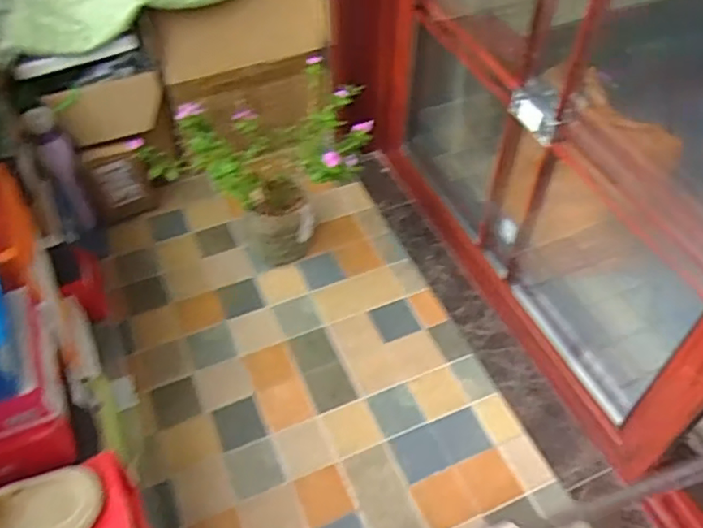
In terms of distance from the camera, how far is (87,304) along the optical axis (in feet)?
4.478

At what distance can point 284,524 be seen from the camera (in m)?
1.134

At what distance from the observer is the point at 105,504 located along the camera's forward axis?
2.911 ft

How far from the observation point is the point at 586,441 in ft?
4.029

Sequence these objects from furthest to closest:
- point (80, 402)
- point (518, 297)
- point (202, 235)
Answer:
1. point (202, 235)
2. point (518, 297)
3. point (80, 402)

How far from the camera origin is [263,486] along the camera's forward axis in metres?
1.172

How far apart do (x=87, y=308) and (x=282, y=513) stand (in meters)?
0.624

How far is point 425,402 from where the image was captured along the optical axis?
50.33 inches

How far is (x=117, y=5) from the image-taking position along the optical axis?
4.525ft

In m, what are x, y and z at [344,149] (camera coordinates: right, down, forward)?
(-0.015, -0.252, 1.375)

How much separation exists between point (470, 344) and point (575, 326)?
0.253 meters

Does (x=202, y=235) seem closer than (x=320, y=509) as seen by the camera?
No

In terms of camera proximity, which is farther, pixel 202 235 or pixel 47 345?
pixel 202 235

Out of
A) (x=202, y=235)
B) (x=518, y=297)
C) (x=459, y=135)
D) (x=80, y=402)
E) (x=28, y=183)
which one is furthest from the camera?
(x=459, y=135)

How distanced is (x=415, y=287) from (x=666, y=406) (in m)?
0.616

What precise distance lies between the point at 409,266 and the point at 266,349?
0.408 metres

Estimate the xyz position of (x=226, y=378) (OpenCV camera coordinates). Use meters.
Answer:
(-0.265, 0.245, 1.324)

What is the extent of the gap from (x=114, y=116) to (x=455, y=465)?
1147mm

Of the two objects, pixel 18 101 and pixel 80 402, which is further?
pixel 18 101

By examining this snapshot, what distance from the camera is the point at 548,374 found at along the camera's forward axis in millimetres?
1326

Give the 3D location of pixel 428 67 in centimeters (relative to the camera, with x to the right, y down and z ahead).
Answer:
(22.0, -56.3, 178.5)

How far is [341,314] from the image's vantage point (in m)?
1.416

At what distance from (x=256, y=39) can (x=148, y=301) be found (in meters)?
0.707
